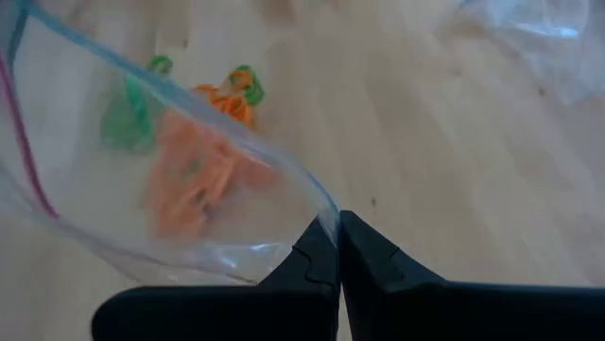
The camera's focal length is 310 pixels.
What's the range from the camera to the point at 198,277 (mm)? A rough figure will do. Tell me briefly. The camera is 238 millimetres from the point at 198,277.
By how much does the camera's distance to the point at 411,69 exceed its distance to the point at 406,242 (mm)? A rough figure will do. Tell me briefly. Roughly 72 millimetres.
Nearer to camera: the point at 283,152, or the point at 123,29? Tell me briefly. The point at 283,152 is the nearer one.
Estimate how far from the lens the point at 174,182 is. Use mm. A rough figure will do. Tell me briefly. The depth is 272 millimetres.
